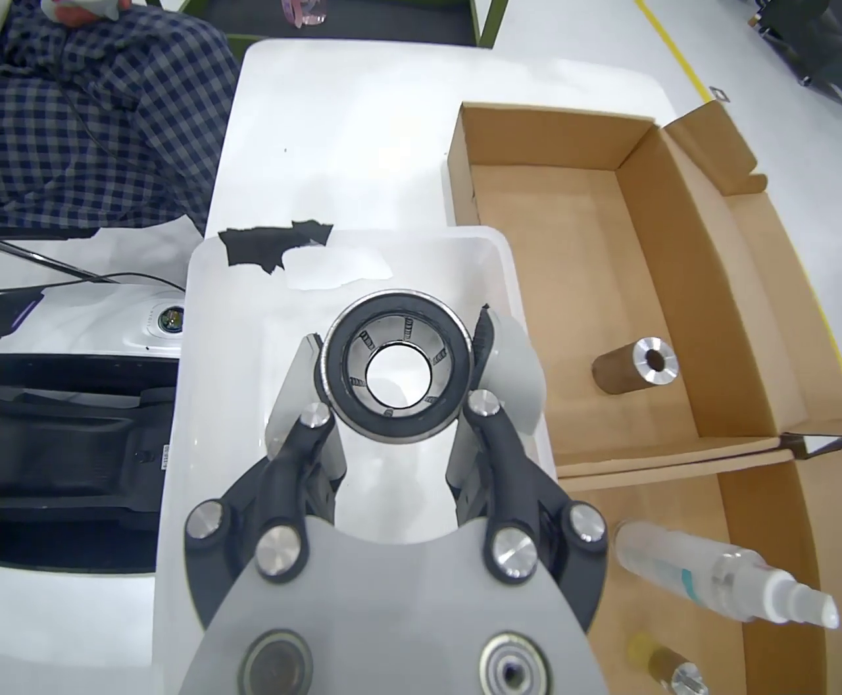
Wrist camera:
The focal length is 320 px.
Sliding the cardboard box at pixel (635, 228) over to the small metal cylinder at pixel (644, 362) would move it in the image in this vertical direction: down.
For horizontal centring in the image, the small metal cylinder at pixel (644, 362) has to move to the left.
